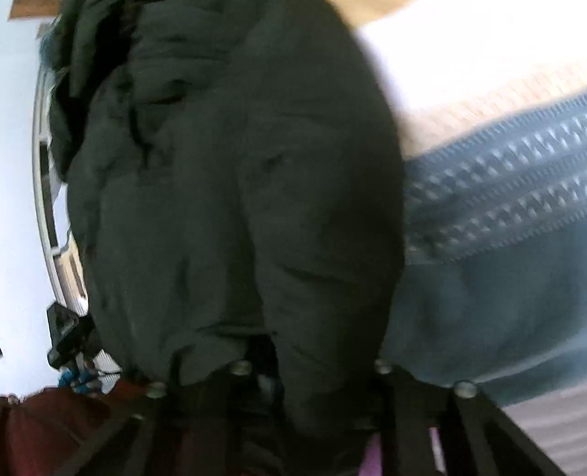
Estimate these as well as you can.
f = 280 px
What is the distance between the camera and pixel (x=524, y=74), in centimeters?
6.7 cm from the camera.

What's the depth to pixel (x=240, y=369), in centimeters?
Around 9.1 cm.

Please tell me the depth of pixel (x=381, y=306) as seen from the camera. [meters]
Looks like 0.091 m.

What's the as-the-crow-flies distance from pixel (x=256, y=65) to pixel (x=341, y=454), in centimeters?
The distance is about 15.9 cm.

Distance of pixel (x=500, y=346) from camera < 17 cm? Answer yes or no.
yes

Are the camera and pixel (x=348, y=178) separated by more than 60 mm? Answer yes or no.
yes

